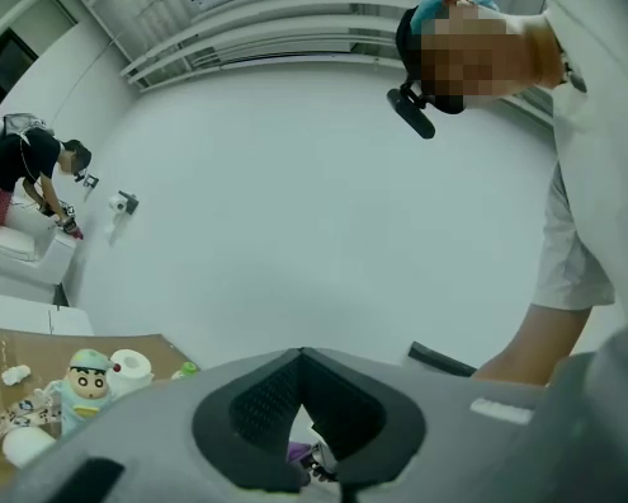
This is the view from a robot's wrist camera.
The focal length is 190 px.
I'm trying to tell which is farther from the camera, pixel (281,125) or pixel (326,295). -> pixel (281,125)
is pixel (178,211) nearer to camera compared to pixel (253,337)
Answer yes or no. -> No
Find the distance between pixel (440,343) and the camera. Measure in centimetres. Just the number. -> 52.5
Estimate the camera's range to pixel (288,113). Measure in centimetres. Just the number. -> 93.0
Guess how far pixel (360,93) is from the lens. Measure in centimetres. Just the number. -> 91.6
Give the 3D distance separating pixel (360,93) and pixel (326,295). Measure in centimetres. Just the number. -> 111.8
